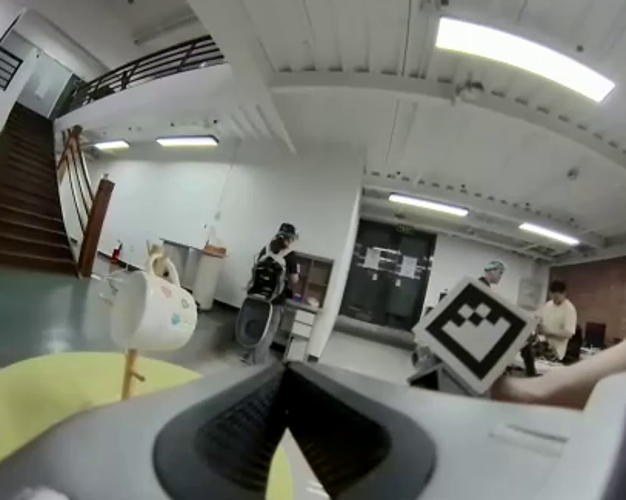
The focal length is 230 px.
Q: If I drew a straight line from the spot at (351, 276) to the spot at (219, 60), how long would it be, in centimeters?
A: Around 474.2 cm, point to point.
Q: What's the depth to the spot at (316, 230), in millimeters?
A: Close to 2938 mm.
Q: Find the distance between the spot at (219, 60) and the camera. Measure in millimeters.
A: 2350 mm or so.
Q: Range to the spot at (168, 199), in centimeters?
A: I'd estimate 335.2 cm.
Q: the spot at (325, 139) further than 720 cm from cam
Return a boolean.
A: False
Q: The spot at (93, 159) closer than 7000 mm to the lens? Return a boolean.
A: True
